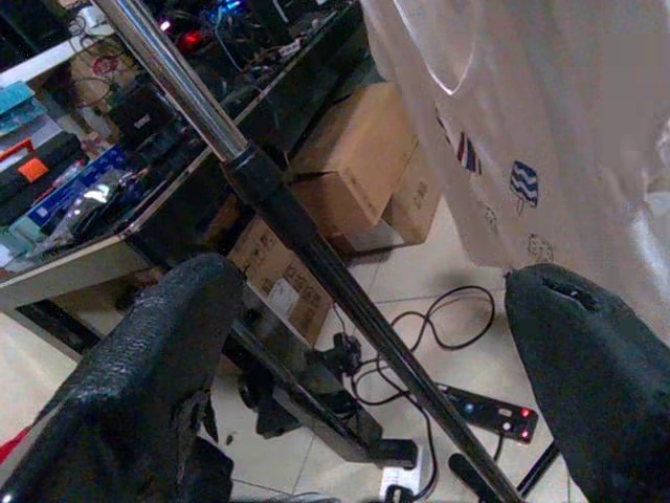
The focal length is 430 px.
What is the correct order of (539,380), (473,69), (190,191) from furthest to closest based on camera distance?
(190,191), (473,69), (539,380)

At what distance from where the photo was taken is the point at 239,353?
752 millimetres

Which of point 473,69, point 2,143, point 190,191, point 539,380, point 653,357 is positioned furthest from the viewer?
point 2,143

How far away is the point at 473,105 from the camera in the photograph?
418mm

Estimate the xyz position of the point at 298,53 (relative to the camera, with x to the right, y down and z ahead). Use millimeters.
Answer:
(-90, -441, 953)

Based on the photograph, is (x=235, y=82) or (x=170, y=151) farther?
(x=235, y=82)

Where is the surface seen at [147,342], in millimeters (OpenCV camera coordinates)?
(-29, 13, 64)

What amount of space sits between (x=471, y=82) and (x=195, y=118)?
0.264 metres

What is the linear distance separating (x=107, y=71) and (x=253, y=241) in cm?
63.4

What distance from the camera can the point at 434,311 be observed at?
44.19 inches

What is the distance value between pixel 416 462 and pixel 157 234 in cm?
63.5

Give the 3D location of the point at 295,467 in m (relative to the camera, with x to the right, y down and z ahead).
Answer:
(-0.102, 0.509, 1.005)

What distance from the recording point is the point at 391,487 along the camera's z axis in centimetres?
81.4

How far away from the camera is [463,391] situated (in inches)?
35.68

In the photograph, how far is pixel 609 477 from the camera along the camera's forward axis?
7.0 cm

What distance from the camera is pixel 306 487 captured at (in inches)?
37.56

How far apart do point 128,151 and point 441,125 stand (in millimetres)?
897

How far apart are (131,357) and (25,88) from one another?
1.226 meters

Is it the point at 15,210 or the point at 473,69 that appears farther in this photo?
the point at 15,210

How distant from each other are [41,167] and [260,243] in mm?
531

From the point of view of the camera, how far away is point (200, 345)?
3.06 inches

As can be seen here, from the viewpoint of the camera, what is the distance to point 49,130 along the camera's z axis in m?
1.061

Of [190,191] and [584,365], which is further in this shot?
[190,191]
